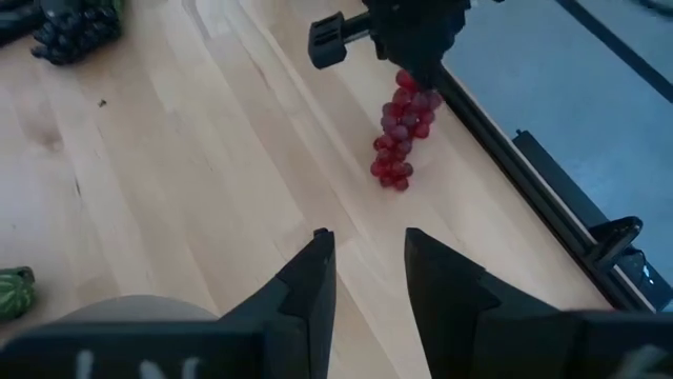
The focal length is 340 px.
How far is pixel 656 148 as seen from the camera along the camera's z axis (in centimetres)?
125.7

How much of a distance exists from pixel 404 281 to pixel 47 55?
0.58 metres

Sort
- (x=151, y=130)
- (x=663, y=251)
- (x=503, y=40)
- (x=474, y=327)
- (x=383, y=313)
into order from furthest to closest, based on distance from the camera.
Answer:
(x=503, y=40) → (x=663, y=251) → (x=151, y=130) → (x=383, y=313) → (x=474, y=327)

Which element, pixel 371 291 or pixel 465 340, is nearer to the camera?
pixel 465 340

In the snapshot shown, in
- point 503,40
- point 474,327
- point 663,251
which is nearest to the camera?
point 474,327

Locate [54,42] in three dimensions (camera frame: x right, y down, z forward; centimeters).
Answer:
(-39.5, -20.5, 47.4)

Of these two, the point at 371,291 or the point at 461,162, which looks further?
the point at 461,162

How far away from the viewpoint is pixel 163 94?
0.49 m

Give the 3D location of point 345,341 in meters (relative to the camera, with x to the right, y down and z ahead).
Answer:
(0.013, 0.170, 0.376)

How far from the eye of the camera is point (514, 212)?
1.349 feet

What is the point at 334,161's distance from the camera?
17.45 inches

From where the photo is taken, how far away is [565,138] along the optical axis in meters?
1.29

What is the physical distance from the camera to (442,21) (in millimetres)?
235

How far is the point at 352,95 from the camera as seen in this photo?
18.55 inches

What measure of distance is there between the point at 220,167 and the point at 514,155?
1.234 ft

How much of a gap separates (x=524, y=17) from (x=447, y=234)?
1.51 m

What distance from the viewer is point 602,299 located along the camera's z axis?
37.5cm

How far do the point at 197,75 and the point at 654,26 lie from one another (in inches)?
74.19

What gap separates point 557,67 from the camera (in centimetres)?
138.9

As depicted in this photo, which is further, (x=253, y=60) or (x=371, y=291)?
(x=253, y=60)

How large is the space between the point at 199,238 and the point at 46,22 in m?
0.44

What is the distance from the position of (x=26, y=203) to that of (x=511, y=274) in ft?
2.03

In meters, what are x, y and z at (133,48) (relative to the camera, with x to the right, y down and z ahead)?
(-0.306, -0.212, 0.513)
